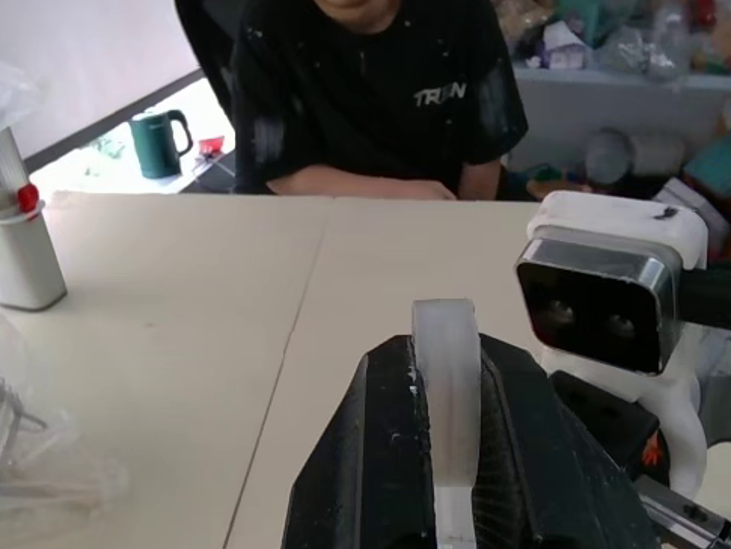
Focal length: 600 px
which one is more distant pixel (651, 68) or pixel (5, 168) Pixel (651, 68).
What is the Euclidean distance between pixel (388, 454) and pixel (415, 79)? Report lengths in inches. 36.3 in.
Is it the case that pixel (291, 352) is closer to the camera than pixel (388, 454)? Nope.
